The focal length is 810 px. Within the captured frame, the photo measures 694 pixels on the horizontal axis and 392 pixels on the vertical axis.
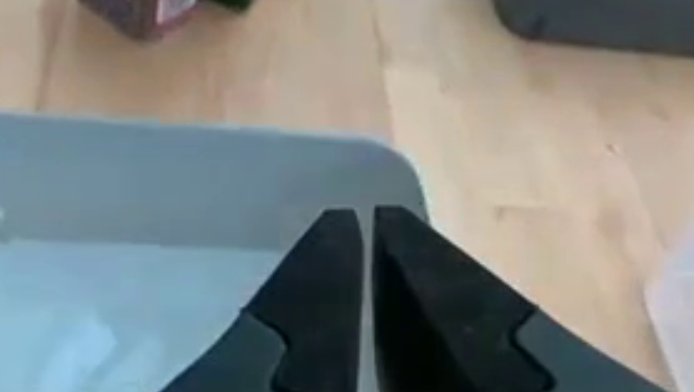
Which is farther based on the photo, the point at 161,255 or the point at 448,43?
the point at 448,43

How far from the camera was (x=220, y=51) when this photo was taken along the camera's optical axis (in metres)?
0.45

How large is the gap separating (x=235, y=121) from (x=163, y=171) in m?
0.10

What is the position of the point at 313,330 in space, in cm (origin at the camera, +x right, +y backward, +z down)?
(-0.3, -7.1, 1.1)

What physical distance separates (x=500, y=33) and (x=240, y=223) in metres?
0.25

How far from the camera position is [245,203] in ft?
1.16

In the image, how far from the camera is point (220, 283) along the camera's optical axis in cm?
36.6

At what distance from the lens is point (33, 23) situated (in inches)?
17.03

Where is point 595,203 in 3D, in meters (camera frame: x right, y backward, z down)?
(0.134, -0.453, 0.003)

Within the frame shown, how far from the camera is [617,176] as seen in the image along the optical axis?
0.47 m

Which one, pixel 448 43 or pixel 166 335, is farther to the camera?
pixel 448 43

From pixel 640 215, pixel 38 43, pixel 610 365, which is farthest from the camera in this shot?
pixel 640 215

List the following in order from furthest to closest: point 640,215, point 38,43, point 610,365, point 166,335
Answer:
point 640,215
point 38,43
point 166,335
point 610,365

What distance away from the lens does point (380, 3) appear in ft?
1.69

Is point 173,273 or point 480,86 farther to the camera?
point 480,86

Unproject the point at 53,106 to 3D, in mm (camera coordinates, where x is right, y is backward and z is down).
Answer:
(-151, -402, -46)

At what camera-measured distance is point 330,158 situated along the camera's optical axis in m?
0.34

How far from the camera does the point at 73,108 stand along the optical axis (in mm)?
404

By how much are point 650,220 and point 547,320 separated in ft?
1.33

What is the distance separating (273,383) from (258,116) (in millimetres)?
377

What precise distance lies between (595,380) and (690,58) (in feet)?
1.79

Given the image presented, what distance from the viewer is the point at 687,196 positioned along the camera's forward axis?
18.64 inches
